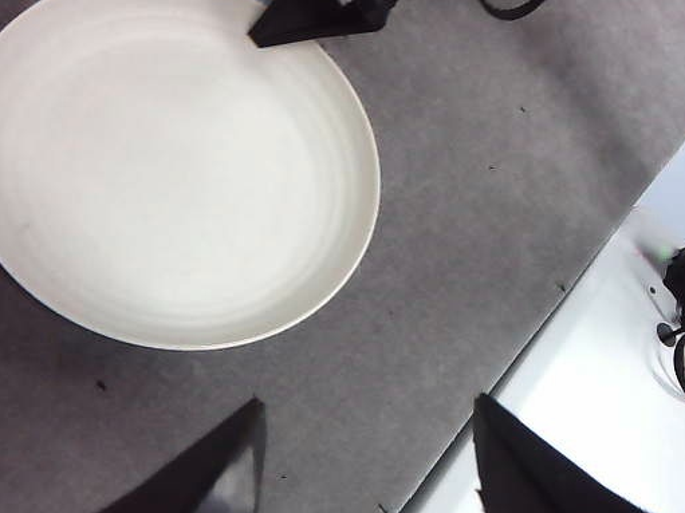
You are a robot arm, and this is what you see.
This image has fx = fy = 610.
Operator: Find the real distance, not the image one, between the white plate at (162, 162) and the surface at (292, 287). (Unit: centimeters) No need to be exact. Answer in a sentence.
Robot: The white plate at (162, 162) and the surface at (292, 287) are 10 cm apart.
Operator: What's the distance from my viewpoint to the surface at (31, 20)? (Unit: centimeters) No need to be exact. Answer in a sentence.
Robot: The range from the camera to the surface at (31, 20) is 32 cm.
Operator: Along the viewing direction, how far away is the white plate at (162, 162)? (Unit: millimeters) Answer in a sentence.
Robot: Along the camera's viewing axis, the white plate at (162, 162) is 343 mm out.
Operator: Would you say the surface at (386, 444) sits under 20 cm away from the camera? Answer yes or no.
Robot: No.
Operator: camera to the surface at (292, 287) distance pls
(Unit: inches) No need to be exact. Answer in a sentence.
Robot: The depth of the surface at (292, 287) is 14 in.
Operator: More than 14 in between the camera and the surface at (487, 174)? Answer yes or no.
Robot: Yes.
